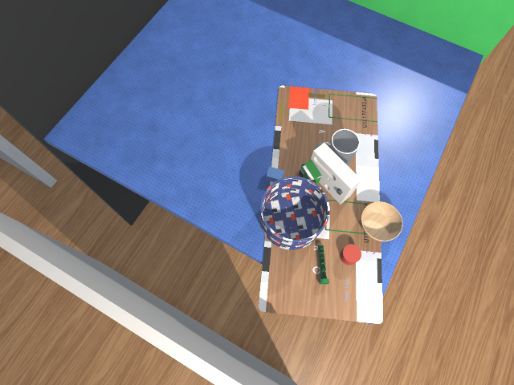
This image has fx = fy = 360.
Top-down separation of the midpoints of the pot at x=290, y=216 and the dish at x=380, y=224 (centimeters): 22.8
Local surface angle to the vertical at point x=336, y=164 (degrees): 90
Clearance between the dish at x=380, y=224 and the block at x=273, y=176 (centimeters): 22.6
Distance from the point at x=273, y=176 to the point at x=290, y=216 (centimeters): 11.7
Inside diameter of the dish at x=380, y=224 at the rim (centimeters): 10.2
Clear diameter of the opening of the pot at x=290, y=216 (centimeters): 15.7
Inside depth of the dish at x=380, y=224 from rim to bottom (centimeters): 3.9
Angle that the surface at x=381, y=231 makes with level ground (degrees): 0
